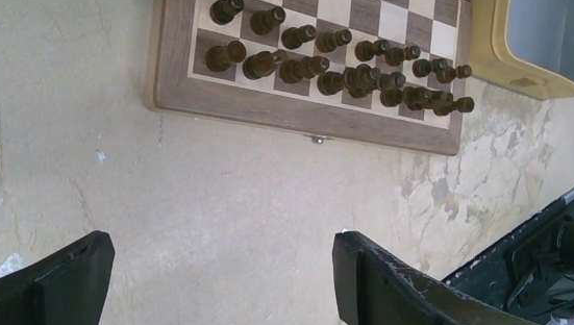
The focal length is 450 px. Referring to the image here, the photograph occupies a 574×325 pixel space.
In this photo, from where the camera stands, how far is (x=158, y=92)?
0.277 meters

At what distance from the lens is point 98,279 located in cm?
12.7

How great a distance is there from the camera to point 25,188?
258 mm

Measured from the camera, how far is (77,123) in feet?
0.897

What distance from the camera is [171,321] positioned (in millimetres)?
310

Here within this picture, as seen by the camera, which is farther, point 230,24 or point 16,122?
point 230,24

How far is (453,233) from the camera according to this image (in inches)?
18.40

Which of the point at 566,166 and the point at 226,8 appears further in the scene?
the point at 566,166

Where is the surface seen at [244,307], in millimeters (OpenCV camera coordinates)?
(-33, 111, 341)

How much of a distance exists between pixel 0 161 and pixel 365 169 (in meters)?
0.281

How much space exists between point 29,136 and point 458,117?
1.173 feet

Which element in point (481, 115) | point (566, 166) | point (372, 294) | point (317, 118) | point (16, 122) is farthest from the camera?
point (566, 166)

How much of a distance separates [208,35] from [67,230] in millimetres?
155

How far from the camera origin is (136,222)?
0.295 m

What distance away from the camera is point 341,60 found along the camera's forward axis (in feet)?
1.156

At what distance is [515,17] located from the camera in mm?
508

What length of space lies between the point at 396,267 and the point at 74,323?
8.2cm

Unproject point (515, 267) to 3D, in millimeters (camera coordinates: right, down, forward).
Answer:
(247, 114, 506)

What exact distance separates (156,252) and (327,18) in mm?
214

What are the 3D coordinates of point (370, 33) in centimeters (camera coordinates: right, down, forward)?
(6.6, -10.3, 36.7)

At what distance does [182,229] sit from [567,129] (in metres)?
0.500

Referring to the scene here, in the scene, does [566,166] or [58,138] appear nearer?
[58,138]

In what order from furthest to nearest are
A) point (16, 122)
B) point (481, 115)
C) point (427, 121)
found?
point (481, 115)
point (427, 121)
point (16, 122)
